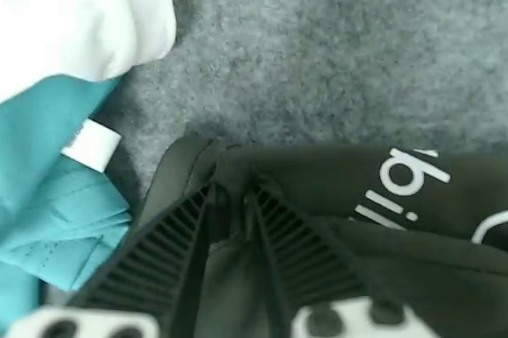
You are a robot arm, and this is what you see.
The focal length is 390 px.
Is the small white tag more than 0.9 inches wide, edge to edge?
=> Nope
Distance from camera: which is greater, the white cloth or the small white tag?
=> small white tag
In three-dimensional space, how far apart are the white cloth at 74,0 and the small white tag at 93,144, in inches? Roughly is fine.
=> 2
